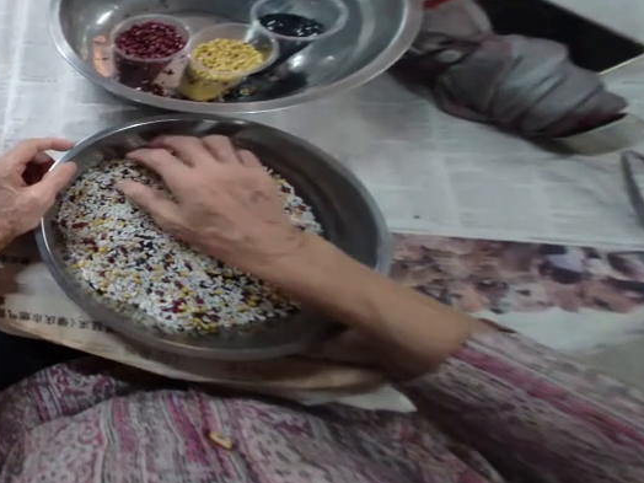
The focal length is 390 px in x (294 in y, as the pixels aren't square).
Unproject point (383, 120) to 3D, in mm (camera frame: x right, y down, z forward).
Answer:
(62, -143, 495)

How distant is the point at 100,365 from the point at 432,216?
319 millimetres

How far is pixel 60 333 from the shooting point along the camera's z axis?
322 mm

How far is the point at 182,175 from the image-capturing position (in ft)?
1.047

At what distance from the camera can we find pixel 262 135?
0.412 meters

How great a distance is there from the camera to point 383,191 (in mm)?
478

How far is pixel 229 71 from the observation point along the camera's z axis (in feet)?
1.197

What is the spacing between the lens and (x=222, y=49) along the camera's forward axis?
37.1 centimetres

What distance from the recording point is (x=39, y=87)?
34.5 cm

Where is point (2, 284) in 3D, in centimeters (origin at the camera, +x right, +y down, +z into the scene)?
(-20.9, 6.9, 30.5)

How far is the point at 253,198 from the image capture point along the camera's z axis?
33.9 cm

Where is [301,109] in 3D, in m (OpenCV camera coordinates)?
(0.006, -0.154, 0.451)

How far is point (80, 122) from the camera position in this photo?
0.360m
